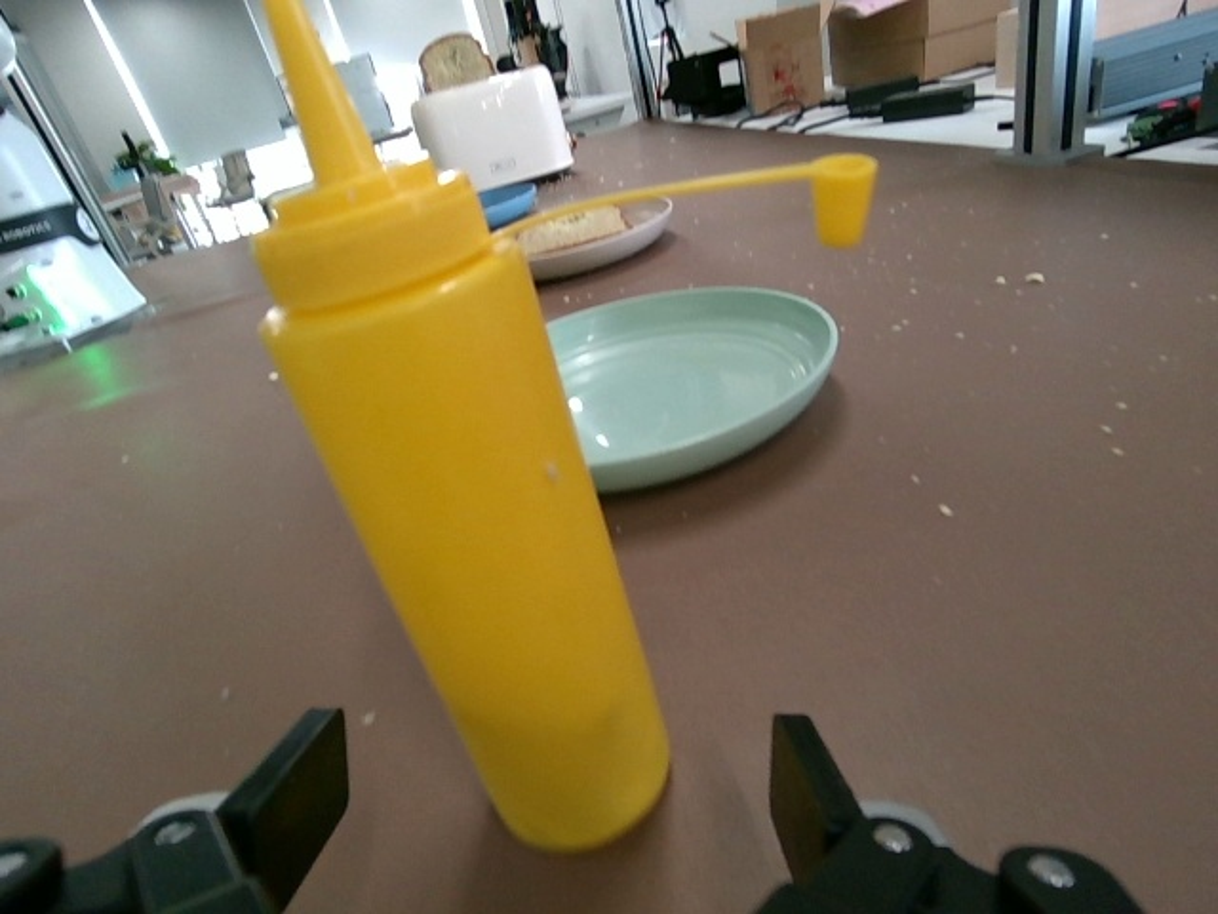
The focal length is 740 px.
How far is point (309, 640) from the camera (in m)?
0.27
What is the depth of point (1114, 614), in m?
0.20
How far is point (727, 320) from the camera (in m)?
0.42
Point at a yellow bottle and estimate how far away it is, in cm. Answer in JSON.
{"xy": [404, 328], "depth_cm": 11.2}
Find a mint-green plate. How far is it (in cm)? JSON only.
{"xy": [678, 379], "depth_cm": 38.1}
